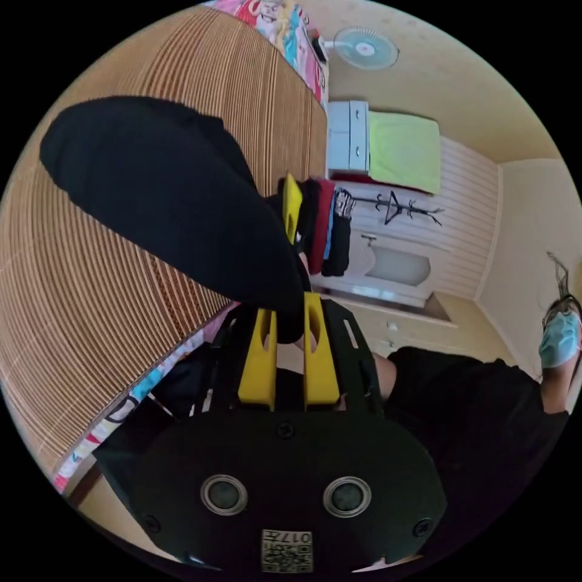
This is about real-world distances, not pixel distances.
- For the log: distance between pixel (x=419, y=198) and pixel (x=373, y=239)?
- Pixel (x=373, y=239) lies at a distance from pixel (x=419, y=198) of about 3.0 ft.
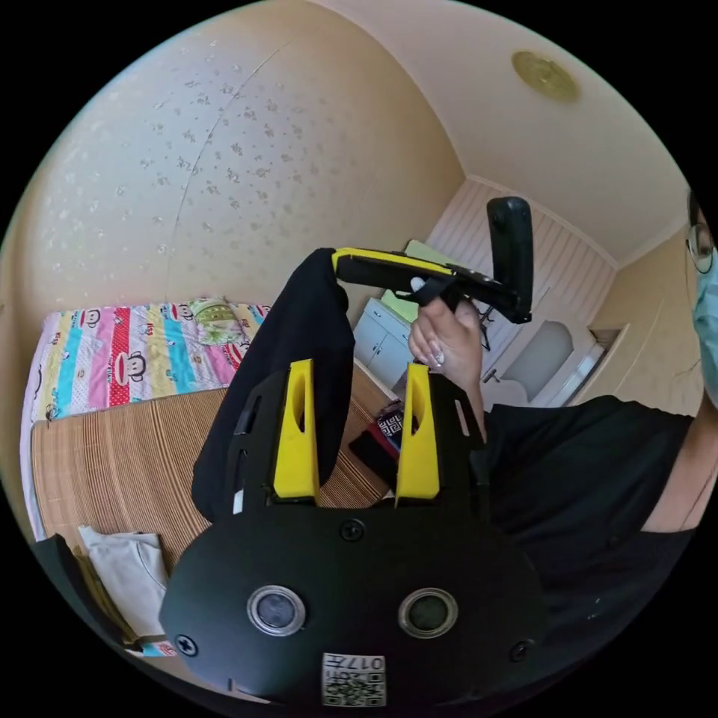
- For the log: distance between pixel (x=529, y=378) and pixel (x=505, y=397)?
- Pixel (x=505, y=397) lies at a distance from pixel (x=529, y=378) of about 1.2 ft.
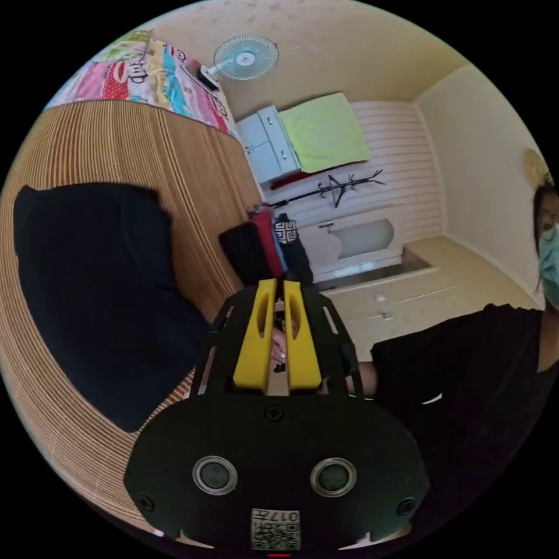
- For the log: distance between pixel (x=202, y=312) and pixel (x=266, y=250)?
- Pixel (x=266, y=250) lies at a distance from pixel (x=202, y=312) of about 1.0 ft.
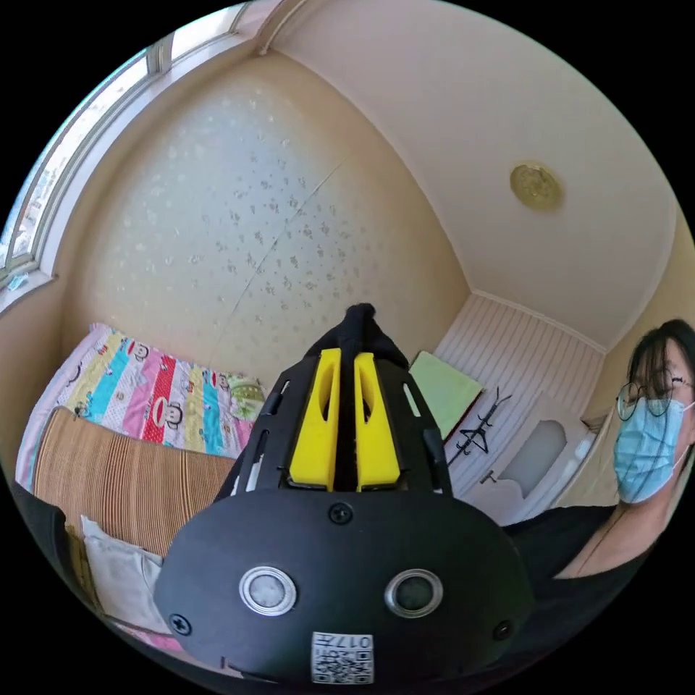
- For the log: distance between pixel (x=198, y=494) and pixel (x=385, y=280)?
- Pixel (x=385, y=280) lies at a distance from pixel (x=198, y=494) of about 7.1 ft.
